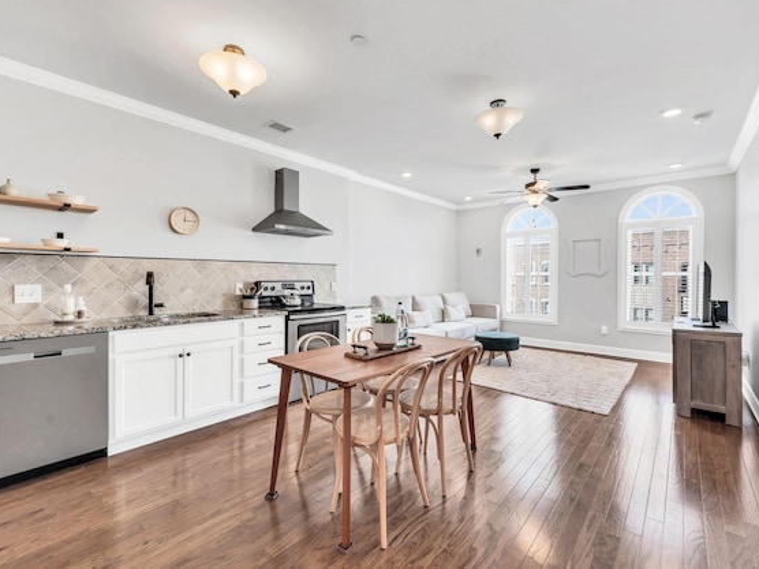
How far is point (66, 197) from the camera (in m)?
2.789
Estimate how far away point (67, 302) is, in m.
2.895
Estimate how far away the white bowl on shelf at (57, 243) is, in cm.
276.8
